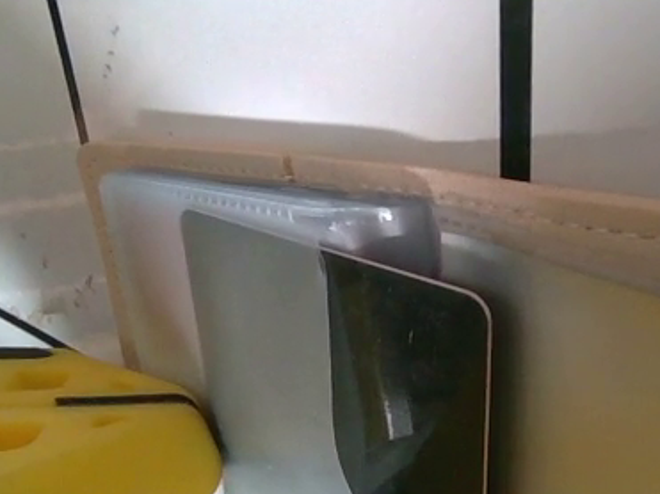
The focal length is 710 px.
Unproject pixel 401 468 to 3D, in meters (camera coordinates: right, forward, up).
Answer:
(0.009, 0.092, -0.029)

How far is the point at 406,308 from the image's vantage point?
0.276ft

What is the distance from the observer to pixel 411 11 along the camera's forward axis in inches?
3.18

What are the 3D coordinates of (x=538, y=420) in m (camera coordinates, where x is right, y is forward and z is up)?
(0.026, 0.084, -0.021)

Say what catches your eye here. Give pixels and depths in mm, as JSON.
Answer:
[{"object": "dark card", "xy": [420, 414], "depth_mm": 87}]

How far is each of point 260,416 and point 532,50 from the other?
7.5 centimetres

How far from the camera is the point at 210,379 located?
0.129m

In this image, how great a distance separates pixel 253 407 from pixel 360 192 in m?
0.045

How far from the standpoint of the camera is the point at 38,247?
184 mm

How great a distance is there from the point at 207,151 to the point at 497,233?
56mm

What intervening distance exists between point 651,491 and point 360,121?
5.7 centimetres

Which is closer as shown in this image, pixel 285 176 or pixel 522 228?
pixel 522 228

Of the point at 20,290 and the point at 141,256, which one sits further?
the point at 20,290

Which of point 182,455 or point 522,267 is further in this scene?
point 182,455

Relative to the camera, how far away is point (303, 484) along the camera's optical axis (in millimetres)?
113

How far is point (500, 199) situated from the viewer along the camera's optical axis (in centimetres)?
8.0

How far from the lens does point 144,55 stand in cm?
12.3

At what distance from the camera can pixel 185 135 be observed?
12.1cm
